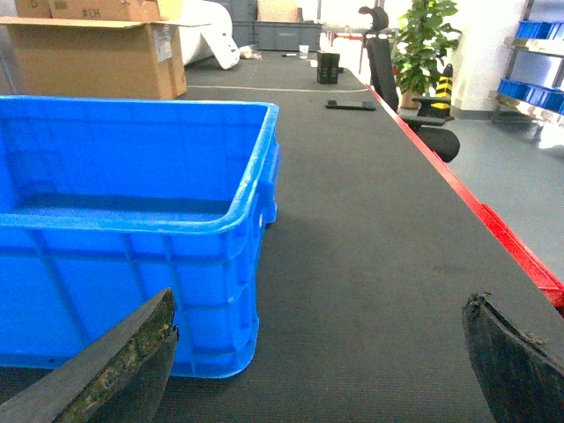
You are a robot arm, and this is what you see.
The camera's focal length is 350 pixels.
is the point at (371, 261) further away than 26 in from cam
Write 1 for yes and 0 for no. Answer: 0
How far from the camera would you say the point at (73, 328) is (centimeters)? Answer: Approximately 28.3 cm
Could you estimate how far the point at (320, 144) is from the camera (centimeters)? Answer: Approximately 89.5 cm
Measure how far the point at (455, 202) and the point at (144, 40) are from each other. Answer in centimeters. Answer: Approximately 99.1 cm
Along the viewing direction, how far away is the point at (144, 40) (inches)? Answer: Approximately 42.0 in
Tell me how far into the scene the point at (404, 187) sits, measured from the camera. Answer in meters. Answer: Approximately 0.682 m
